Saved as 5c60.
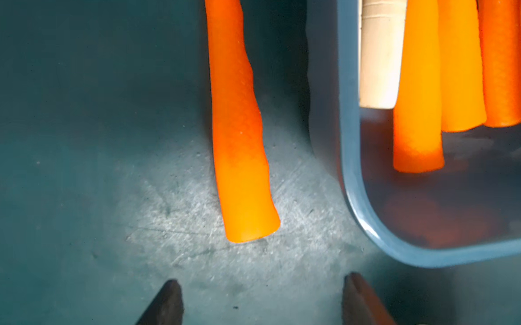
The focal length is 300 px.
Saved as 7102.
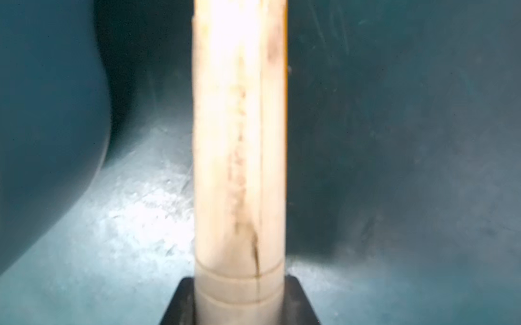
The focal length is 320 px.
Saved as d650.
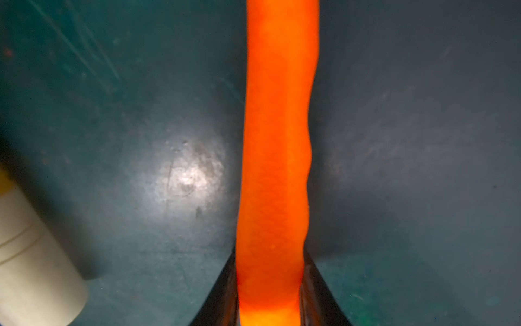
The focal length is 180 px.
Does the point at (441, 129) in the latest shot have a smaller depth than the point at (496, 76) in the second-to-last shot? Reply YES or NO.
YES.
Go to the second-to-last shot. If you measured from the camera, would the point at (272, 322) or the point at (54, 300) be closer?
The point at (272, 322).
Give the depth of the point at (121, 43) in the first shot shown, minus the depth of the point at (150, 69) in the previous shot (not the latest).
1.5 in.
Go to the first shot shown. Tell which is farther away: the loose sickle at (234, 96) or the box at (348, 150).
The loose sickle.
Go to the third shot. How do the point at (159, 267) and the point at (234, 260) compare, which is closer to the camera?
The point at (234, 260).
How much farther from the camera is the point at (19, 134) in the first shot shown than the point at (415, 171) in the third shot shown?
2.7 in.
